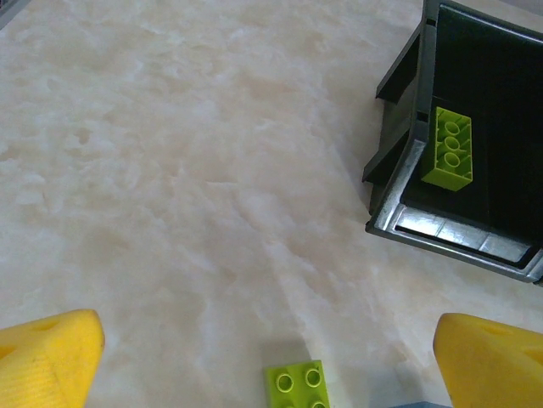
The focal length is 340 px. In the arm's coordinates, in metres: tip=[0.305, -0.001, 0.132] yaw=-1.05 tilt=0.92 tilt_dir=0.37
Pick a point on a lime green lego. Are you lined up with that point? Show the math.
Lime green lego: pixel (447, 163)
Where the gripper would land if lowered straight down: (227, 349)
Gap right in the image ≈ 0.157 m
Gap up in the image ≈ 0.133 m
Image right, in the arm's axes = (cos(yaw), sin(yaw)) = (cos(-1.05), sin(-1.05)) = (0.498, -0.867)
Image up, in the arm's axes = (-sin(yaw), cos(yaw)) = (0.867, 0.498)
Move = gap right · image right + gap up · image up = 0.157 · (0.498, -0.867) + 0.133 · (0.867, 0.498) = (0.193, -0.070) m
New position = tip + move = (0.305, -0.001) + (0.193, -0.070) = (0.498, -0.071) m
Distance to move = √(0.193² + (-0.070)²) = 0.205 m
Lined up (within 0.02 m)? 0.205 ≥ 0.02, so no
